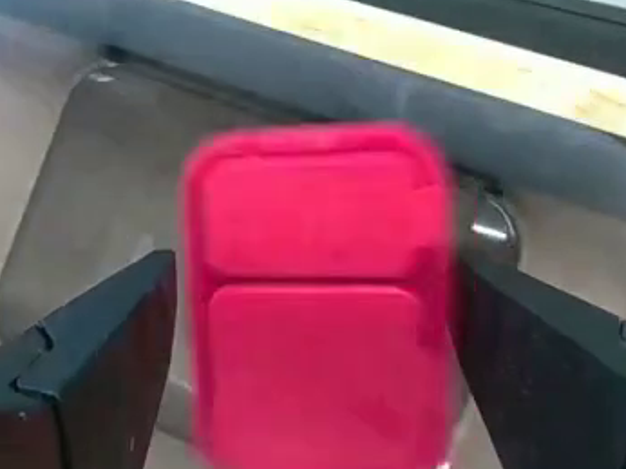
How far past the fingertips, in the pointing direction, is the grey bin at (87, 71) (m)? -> about 0.136 m
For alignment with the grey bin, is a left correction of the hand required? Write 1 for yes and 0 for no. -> 1
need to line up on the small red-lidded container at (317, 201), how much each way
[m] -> left by 0.003 m and up by 0.019 m
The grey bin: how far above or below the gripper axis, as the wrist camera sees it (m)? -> up by 0.015 m
